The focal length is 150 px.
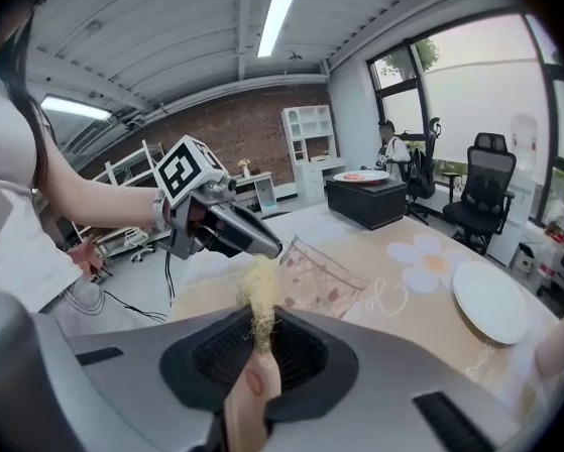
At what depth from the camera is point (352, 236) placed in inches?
13.42

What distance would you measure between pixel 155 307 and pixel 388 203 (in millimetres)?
1933

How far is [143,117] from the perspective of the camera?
1771 mm

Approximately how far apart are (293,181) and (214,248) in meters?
3.22

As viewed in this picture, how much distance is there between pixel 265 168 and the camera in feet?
9.94

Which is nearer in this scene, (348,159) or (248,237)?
(248,237)

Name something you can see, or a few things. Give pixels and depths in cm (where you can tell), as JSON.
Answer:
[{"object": "cup", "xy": [326, 272]}, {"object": "scrubber", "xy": [260, 285], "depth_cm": 11.2}]

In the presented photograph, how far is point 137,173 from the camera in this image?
7.398 ft

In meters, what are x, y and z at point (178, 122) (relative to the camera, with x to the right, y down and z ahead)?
(-1.936, -2.036, 2.221)

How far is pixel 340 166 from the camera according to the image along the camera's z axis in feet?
9.93

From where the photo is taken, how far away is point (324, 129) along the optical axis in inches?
112.84

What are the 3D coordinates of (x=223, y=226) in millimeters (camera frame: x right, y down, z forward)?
(-69, 0, 172)

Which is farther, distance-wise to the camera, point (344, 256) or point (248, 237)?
point (344, 256)

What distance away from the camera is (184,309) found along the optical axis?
21.9 centimetres

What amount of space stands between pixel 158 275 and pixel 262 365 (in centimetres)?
223.5

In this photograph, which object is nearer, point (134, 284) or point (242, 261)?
point (242, 261)

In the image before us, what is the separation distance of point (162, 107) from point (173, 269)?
2.79 m

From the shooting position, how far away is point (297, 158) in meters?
2.99
